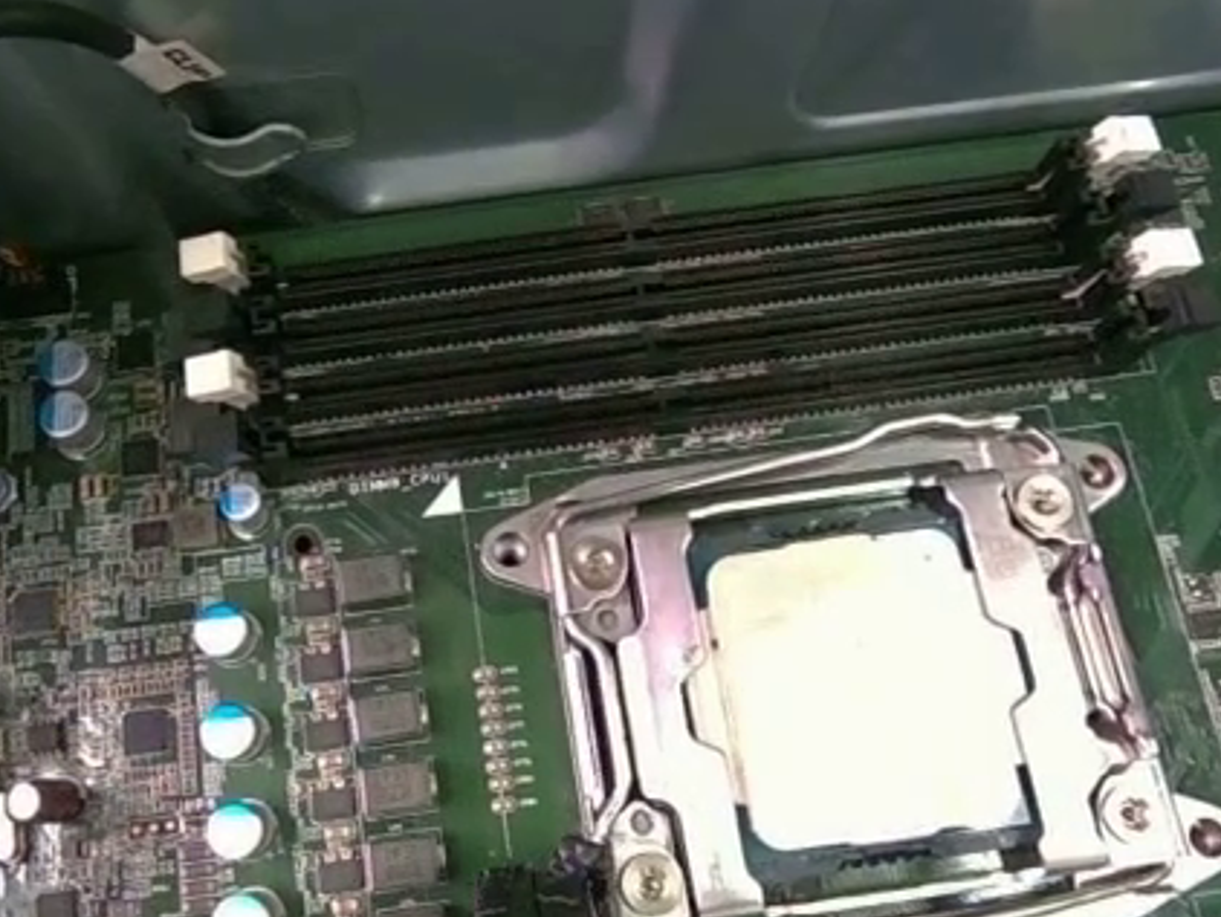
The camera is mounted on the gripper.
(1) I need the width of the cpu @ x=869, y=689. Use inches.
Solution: roughly 1.9in
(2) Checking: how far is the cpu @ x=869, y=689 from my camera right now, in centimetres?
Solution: roughly 16.7cm
